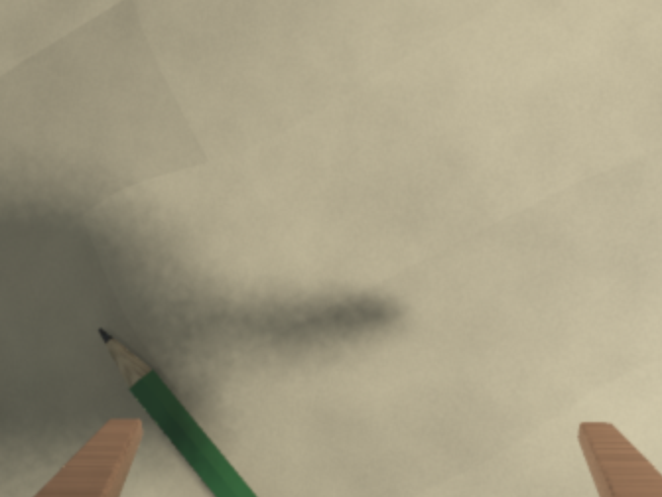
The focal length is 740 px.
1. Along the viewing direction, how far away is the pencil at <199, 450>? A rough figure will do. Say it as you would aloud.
Twenty centimetres.
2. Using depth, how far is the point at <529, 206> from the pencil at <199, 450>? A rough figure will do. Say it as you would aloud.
Eleven centimetres.
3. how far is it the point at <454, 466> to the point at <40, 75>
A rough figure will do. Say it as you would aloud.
Sixteen centimetres.
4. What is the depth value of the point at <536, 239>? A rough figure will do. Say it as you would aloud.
Nineteen centimetres.
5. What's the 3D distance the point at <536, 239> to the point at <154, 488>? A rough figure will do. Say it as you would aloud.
Thirteen centimetres.
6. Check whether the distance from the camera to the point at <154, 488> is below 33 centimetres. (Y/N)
Y.
